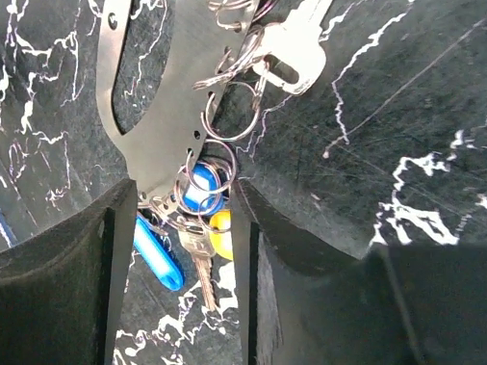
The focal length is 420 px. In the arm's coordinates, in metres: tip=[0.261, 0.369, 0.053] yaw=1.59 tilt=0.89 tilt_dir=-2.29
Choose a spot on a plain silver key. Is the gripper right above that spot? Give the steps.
Plain silver key: pixel (299, 47)
Where the gripper would land: (238, 161)
Error right in the image ~ 0.026 m
Error up in the image ~ 0.049 m
Image right, in the arm's axes = (cos(yaw), sin(yaw)) = (cos(1.59), sin(1.59)) = (-0.019, 1.000)
Image up, in the arm's axes = (-sin(yaw), cos(yaw)) = (-1.000, -0.019)
Move = error right * image right + error up * image up = 0.026 * (-0.019, 1.000) + 0.049 * (-1.000, -0.019) = (-0.049, 0.025) m
New position = tip + move = (0.261, 0.369) + (-0.049, 0.025) = (0.212, 0.394) m
Length of the move = sqrt((-0.049)**2 + 0.025**2) = 0.055 m
Lined up (within 0.02 m)? 0.055 >= 0.02, so no
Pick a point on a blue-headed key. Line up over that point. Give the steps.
Blue-headed key: pixel (203, 180)
Where the gripper would land: (238, 161)
Error right in the image ~ -0.017 m
Error up in the image ~ -0.013 m
Image right, in the arm's axes = (cos(yaw), sin(yaw)) = (cos(1.59), sin(1.59)) = (-0.019, 1.000)
Image up, in the arm's axes = (-sin(yaw), cos(yaw)) = (-1.000, -0.019)
Move = error right * image right + error up * image up = -0.017 * (-0.019, 1.000) + (-0.013) * (-1.000, -0.019) = (0.013, -0.017) m
New position = tip + move = (0.261, 0.369) + (0.013, -0.017) = (0.274, 0.352) m
Length of the move = sqrt(0.013**2 + (-0.017)**2) = 0.021 m
Lined up before moving (within 0.02 m)? 0.021 >= 0.02, so no
